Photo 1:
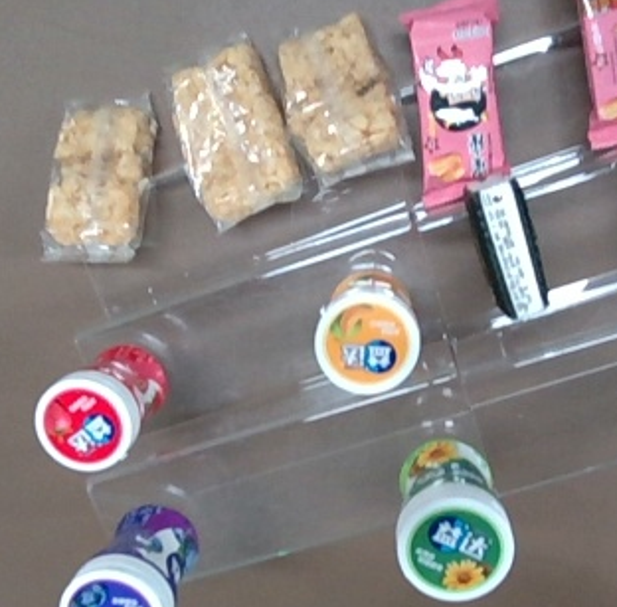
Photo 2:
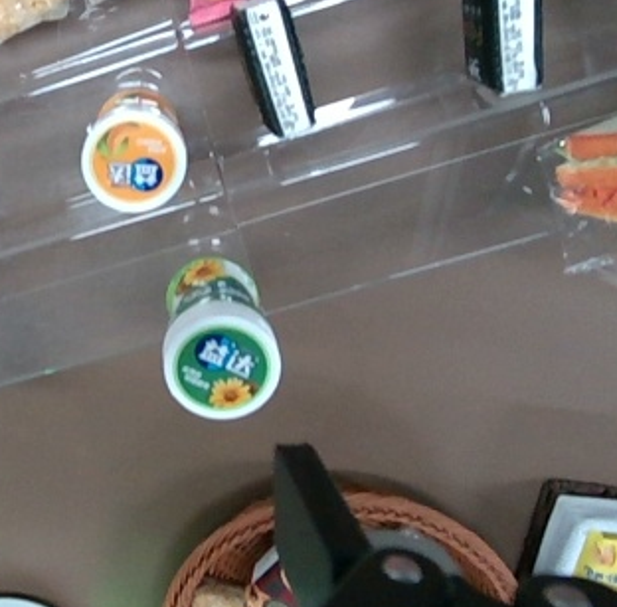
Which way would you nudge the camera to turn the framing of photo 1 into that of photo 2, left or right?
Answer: right
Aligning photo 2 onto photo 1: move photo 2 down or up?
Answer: down
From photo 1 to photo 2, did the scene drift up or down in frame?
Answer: up
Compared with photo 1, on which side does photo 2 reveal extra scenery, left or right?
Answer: right
